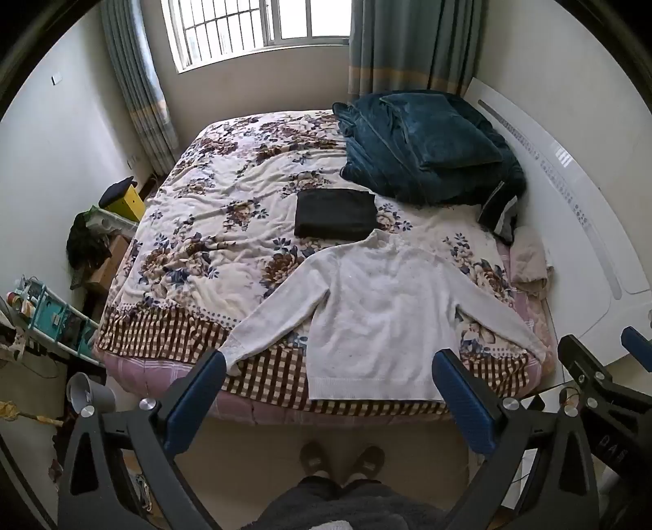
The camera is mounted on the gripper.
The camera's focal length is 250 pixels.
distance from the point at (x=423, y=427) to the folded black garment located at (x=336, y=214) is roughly 98.1 cm
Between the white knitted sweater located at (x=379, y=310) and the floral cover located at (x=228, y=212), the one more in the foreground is the white knitted sweater.
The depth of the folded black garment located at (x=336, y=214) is 85.7 cm.
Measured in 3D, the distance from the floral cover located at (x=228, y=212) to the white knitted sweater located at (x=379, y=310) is 69.7 cm.
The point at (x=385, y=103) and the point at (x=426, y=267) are 97.0 cm apart.
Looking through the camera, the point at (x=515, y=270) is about 75.9 cm away.
